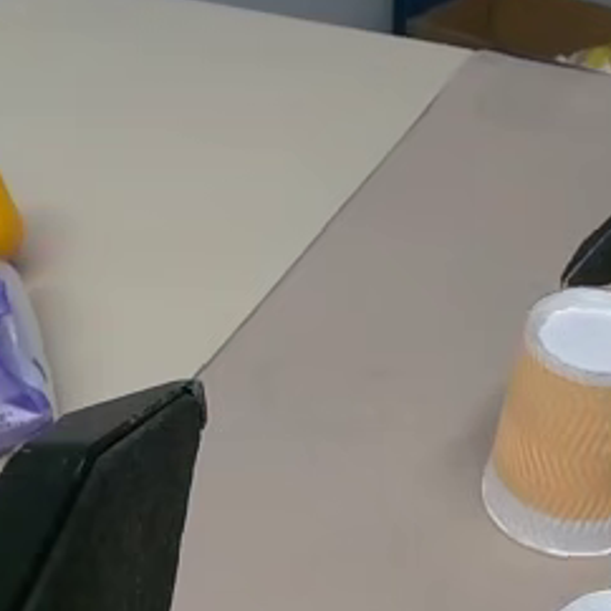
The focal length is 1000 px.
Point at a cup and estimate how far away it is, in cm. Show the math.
Pixel: (574, 470)
Edge pixels: (568, 555), (581, 290)
Size in the image = √((581 - 568)² + (555 - 290)²) = 265 px
Physical size ≈ 10.1 cm
Distance = focal length · physical size / size in the image = 1000 · 10.1 / 265 = 38.1 cm
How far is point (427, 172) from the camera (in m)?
0.615
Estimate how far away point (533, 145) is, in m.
0.650
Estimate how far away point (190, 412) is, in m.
0.097
